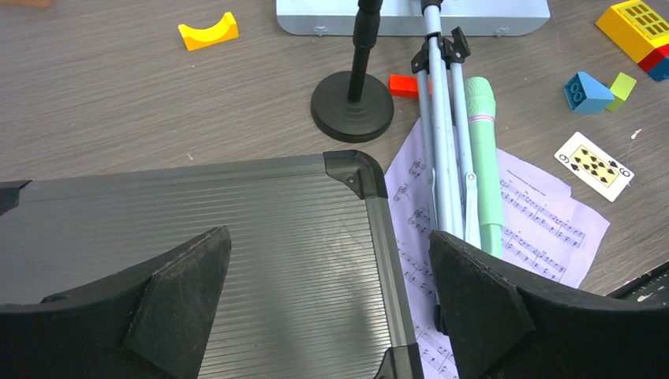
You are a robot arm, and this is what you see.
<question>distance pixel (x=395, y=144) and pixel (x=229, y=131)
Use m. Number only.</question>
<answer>0.210</answer>
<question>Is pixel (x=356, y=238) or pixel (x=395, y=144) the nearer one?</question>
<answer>pixel (x=356, y=238)</answer>
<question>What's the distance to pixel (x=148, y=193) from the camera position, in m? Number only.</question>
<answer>0.265</answer>
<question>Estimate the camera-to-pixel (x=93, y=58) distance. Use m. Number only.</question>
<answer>0.462</answer>
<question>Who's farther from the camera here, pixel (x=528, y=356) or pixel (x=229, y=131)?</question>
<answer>pixel (x=229, y=131)</answer>
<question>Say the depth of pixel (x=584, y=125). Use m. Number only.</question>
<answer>0.473</answer>
